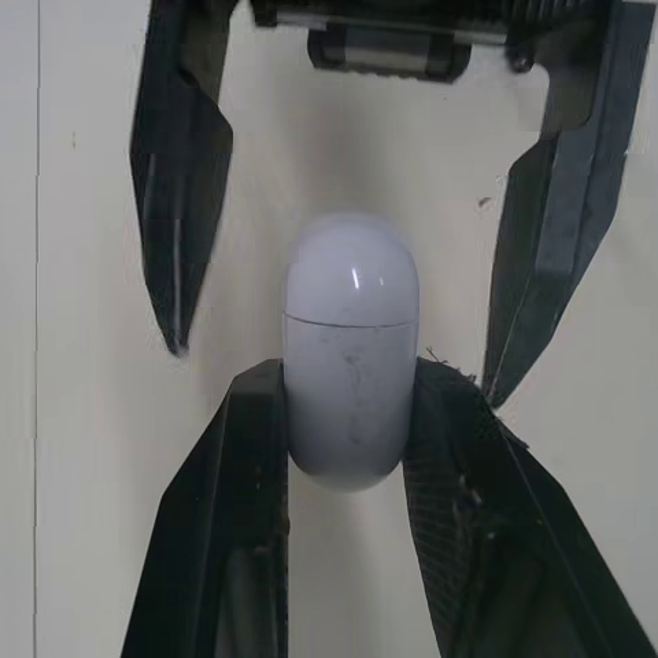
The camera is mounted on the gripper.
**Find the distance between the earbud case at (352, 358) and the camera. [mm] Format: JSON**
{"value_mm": 76}

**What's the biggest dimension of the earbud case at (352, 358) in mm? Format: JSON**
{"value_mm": 43}

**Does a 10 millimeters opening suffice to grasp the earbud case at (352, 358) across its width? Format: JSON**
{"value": false}

